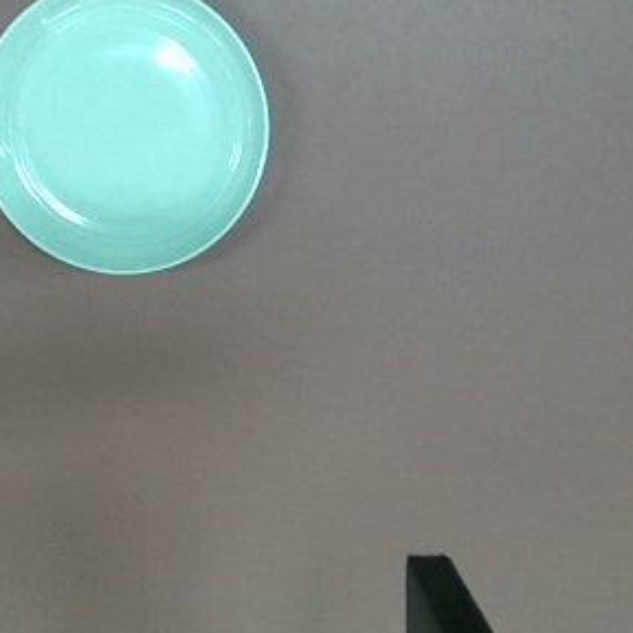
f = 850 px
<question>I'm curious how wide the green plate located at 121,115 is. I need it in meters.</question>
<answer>Best guess: 0.198 m.</answer>
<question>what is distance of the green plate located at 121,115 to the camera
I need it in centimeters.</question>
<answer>58.8 cm or so.</answer>
